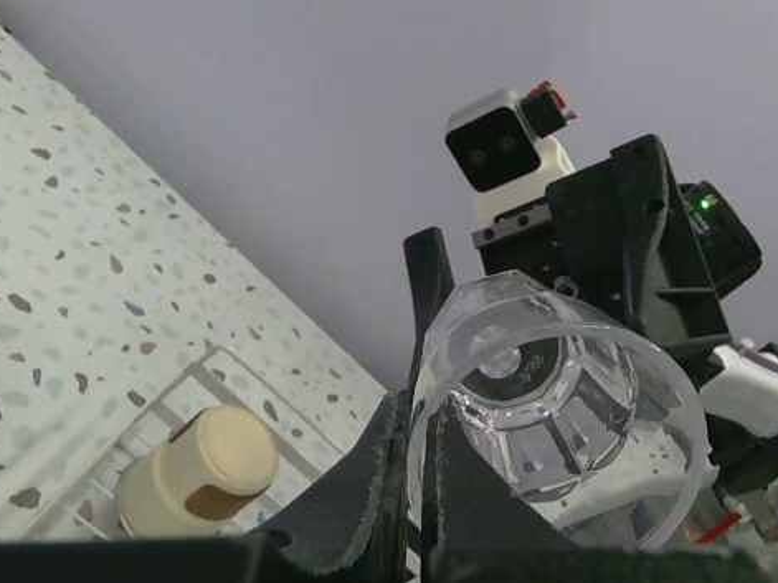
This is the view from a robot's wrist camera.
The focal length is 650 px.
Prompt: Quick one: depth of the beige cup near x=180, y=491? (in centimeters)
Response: Around 40 cm

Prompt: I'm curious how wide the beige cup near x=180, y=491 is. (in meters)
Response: Around 0.06 m

